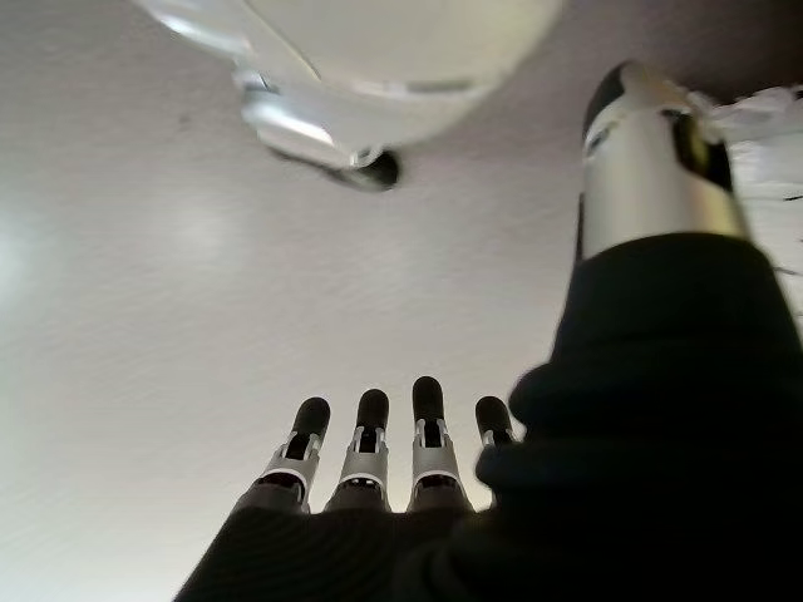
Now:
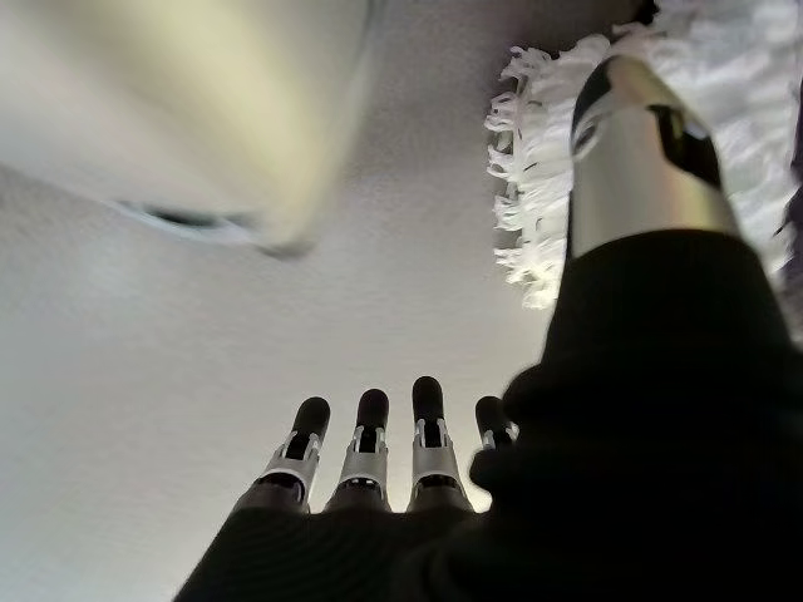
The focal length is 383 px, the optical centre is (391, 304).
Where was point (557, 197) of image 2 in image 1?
hidden
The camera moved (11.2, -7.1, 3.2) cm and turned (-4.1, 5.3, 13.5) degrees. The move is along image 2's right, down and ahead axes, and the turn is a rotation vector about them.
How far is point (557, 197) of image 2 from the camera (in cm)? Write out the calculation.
Same point in image 1: hidden, so can't triangulate
Depth ~ 53.2 cm
